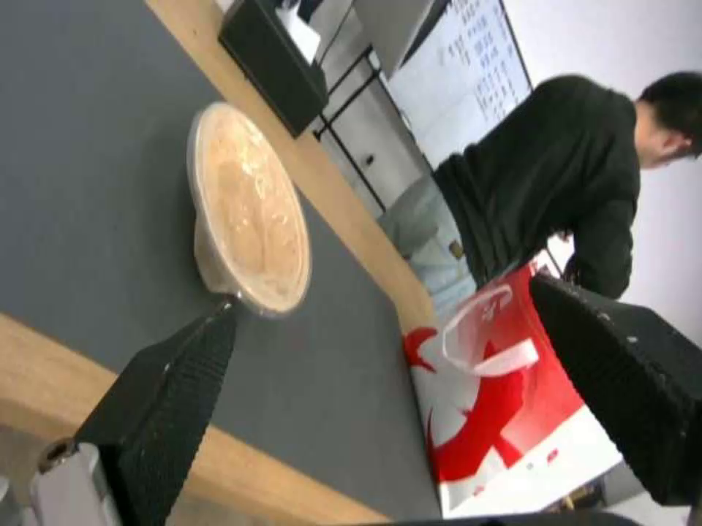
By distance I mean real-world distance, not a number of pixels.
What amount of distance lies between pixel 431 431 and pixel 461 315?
0.165 m

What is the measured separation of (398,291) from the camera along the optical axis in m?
0.922

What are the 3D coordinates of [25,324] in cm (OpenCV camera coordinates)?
(-19.2, 2.5, 20.9)

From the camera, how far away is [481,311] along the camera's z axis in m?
0.628

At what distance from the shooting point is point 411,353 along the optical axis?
739 millimetres

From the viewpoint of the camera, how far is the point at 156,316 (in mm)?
287

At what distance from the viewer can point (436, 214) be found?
1.199 metres

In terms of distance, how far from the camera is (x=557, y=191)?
109.4 cm

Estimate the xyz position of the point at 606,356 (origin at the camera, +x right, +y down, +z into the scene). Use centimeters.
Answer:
(6.3, 1.6, 8.7)

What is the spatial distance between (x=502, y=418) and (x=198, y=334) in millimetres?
554

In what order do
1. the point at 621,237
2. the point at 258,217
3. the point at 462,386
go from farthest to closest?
the point at 621,237
the point at 462,386
the point at 258,217

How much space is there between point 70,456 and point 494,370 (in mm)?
556

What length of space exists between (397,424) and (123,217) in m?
0.436

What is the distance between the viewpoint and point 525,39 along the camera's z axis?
2.596 meters

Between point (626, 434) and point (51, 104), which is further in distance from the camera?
point (51, 104)

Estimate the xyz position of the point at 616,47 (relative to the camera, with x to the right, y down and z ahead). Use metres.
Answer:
(1.983, -1.235, 2.617)

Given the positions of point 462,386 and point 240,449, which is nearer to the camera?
point 240,449

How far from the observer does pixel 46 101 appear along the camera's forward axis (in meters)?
0.282

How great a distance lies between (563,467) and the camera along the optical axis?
54.1 centimetres

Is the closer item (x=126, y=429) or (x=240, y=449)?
(x=126, y=429)

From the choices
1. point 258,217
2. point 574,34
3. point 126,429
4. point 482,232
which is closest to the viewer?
point 126,429

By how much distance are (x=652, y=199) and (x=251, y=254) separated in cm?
399.0

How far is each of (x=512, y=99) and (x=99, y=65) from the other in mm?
3013
